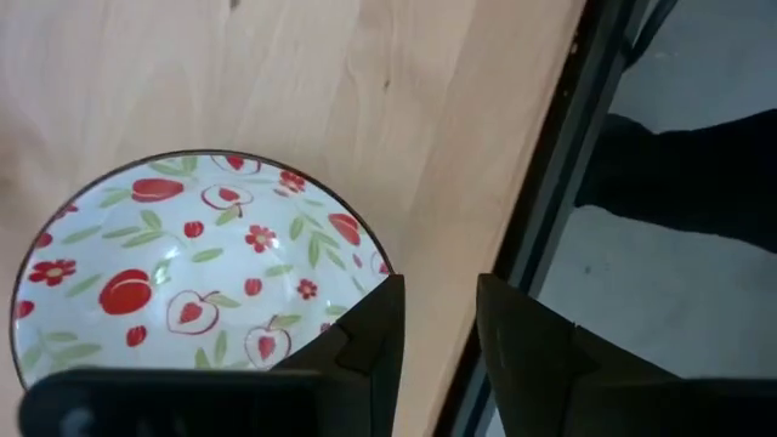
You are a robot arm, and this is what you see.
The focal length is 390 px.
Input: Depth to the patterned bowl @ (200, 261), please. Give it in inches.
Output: 6.5
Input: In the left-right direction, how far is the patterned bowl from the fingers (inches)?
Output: left by 3.6
